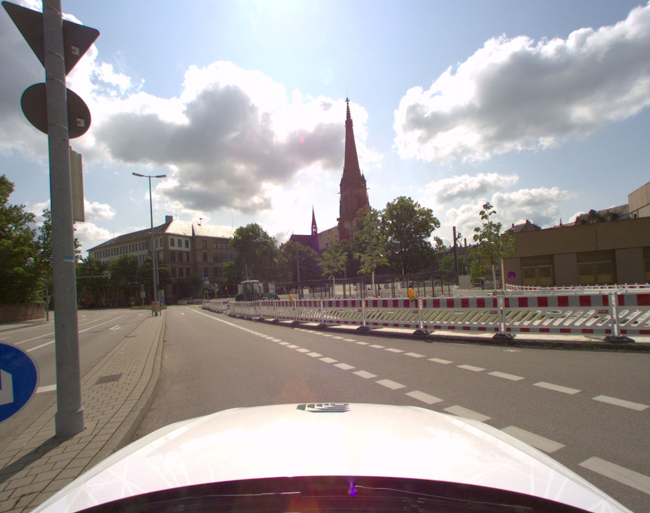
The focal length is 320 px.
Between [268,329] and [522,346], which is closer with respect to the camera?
[522,346]

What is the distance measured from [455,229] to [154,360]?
3152 cm

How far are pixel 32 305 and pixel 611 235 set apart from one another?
6356 cm

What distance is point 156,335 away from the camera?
1144 cm

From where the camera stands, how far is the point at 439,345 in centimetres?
760

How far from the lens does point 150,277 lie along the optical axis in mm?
76636

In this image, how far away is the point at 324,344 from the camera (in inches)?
331

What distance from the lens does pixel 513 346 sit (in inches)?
292

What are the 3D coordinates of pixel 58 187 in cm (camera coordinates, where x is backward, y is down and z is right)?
(-371, -78, -309)

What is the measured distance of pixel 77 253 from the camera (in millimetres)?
44321

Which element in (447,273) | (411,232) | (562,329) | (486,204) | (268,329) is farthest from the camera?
(411,232)

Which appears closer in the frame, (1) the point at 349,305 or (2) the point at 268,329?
(1) the point at 349,305

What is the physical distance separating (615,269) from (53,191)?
26339 millimetres

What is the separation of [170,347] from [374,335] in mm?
6132

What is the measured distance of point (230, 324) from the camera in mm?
16212

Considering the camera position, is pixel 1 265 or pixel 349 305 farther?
pixel 1 265

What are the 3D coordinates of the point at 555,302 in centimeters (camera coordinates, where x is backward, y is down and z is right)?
(-765, 109, 546)

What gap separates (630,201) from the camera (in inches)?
1037

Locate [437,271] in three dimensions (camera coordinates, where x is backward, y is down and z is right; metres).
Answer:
(-24.84, 1.23, 8.65)

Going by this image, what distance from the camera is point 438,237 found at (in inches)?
2722

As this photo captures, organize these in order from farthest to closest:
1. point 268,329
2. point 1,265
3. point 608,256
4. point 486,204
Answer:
point 1,265, point 608,256, point 486,204, point 268,329

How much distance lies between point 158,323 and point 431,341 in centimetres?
1578

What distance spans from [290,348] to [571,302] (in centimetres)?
677
